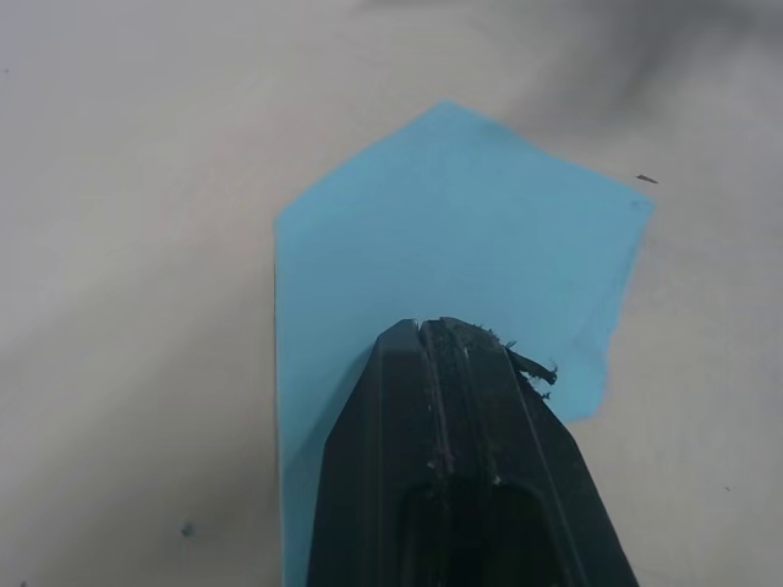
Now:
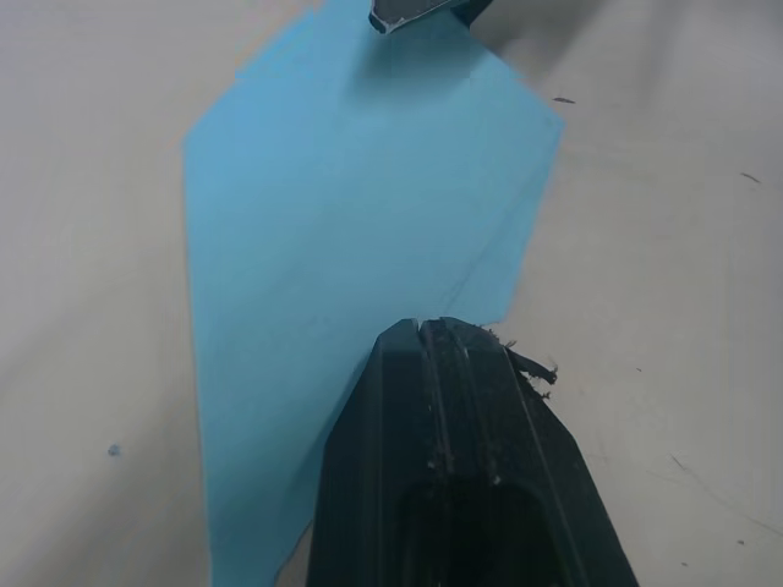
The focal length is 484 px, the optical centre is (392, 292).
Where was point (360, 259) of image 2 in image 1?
hidden
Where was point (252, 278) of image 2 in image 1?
[345, 340]
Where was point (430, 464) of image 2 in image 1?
on the gripper
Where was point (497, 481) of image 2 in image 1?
on the gripper
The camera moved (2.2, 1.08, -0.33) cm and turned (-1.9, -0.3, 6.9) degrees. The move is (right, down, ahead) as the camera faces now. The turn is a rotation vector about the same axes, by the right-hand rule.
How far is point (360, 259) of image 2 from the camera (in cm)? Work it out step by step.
In image 1: hidden, so can't triangulate
Depth ≈ 10.6 cm
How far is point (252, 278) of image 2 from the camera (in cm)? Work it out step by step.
In image 1: (345, 340)
Lens distortion: small
With the camera's turn undone = (345, 340) rotated by (1.9, 0.3, -6.9) degrees = (353, 329)
Shift in x = 353 − 252 = 101 px
Pixels from centre = 353 − 392 = -39 px
Depth = (focal length × move right − pixels from centre × move ahead) ÷ shift = (484 × 2.2 − (-39) × (-0.33)) ÷ 101 = (1064.8 − 12.87) ÷ 101 = 1051.93 ÷ 101 = 10.4 cm
